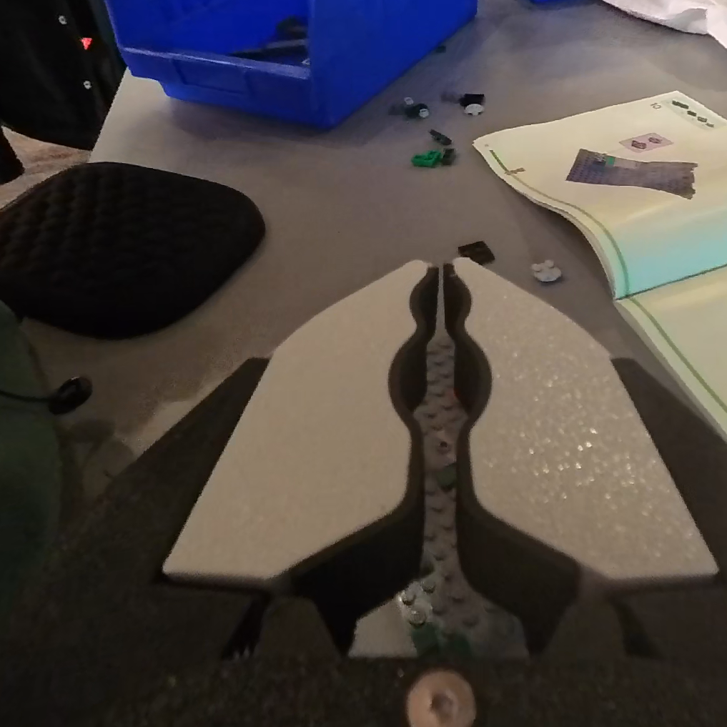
Operator: Of the point at x=697, y=409 and the point at x=6, y=231, which one is farther from the camera?
Robot: point at x=6, y=231
Operator: For this image, determine the depth of the grey table near x=349, y=211. Report lengths in mm. Leave out the unit.
Robot: 369
Operator: The point at x=582, y=174: more than 430 mm from the lens or not? Reply YES or NO.
Robot: NO
Operator: Less than 30 mm from the camera: is that where the point at x=677, y=462 is? Reply YES or NO.
Robot: NO
Operator: please estimate depth for the point at x=14, y=515
Report lengths in mm. Leave out the unit.
Robot: 241
Operator: The point at x=6, y=231 from the grey table near x=349, y=211, distance (mm)? Leave out the unit.
Robot: 211
